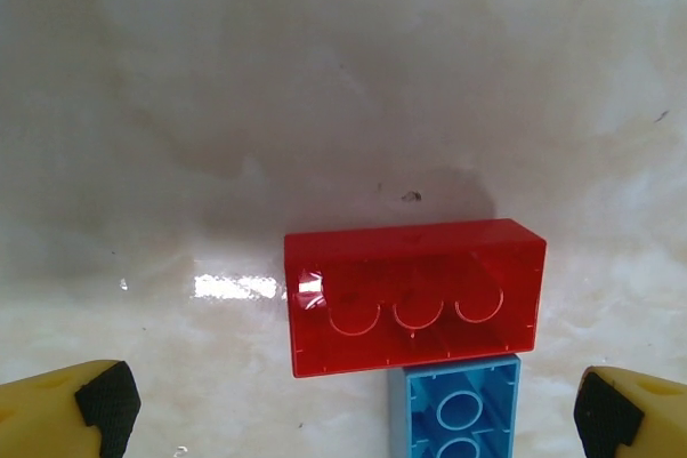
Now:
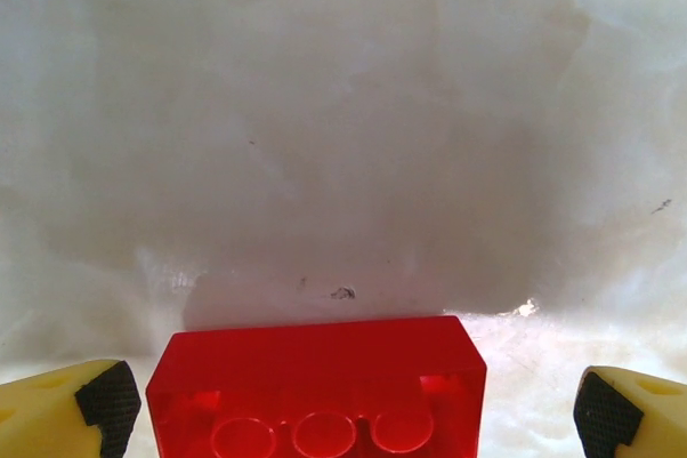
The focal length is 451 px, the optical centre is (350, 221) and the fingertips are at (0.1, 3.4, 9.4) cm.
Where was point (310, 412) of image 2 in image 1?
[405, 288]
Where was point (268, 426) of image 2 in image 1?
[372, 299]
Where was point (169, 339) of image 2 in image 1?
[282, 239]
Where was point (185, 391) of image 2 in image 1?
[307, 269]
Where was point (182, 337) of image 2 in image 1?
[291, 237]
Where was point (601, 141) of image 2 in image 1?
[611, 62]
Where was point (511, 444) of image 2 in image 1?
[549, 334]
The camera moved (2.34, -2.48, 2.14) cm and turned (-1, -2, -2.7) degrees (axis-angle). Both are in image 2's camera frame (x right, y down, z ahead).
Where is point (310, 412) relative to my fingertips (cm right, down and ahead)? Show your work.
Match in image 1: (405, 288)
Lens distortion: small
With the camera's turn undone = (405, 288) rotated by (1, 2, 2.7) degrees = (418, 283)
Parallax in y = 283 − 412 = -129 px
Pixels from centre = 283 − 221 = 62 px
Depth = (focal length × move down − pixels from centre × move ahead) / parallax = (451 × (-2.48) − 62 × 2.14) / (-129) = (-1118.48 − 132.68) / (-129) = -1251.16 / (-129) = 9.7 cm
Right of the camera = (x − centre x) × depth / focal length = (310 − 350) × 9.7 / 451 = -0.9 cm
Down from the camera = (y − centre y) × depth / focal length = (412 − 221) × 9.7 / 451 = 4.1 cm
Offset = (right, down, depth) − fingertips = (-0.9, 4.1, 9.7) − (0.1, 3.4, 9.4) = (-1.0, 0.7, 0.3) cm
Is that point where the fingertips would close? yes
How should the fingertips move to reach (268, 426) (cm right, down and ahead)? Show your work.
Match in image 1: (372, 299)
Lens distortion: small
With the camera's turn undone = (372, 299) rotated by (1, 2, 2.7) degrees = (384, 292)
Parallax in y = 292 − 426 = -134 px
Pixels from centre = 292 − 221 = 71 px
Depth = (focal length × move down − pixels from centre × move ahead) / parallax = (451 × (-2.48) − 71 × 2.14) / (-134) = (-1118.48 − 151.94) / (-134) = -1270.42 / (-134) = 9.5 cm
Right of the camera = (x − centre x) × depth / focal length = (268 − 350) × 9.5 / 451 = -1.7 cm
Down from the camera = (y − centre y) × depth / focal length = (426 − 221) × 9.5 / 451 = 4.3 cm
Offset = (right, down, depth) − fingertips = (-1.7, 4.3, 9.5) − (0.1, 3.4, 9.4) = (-1.8, 0.9, 0.1) cm
Is that point where the fingertips would close? yes
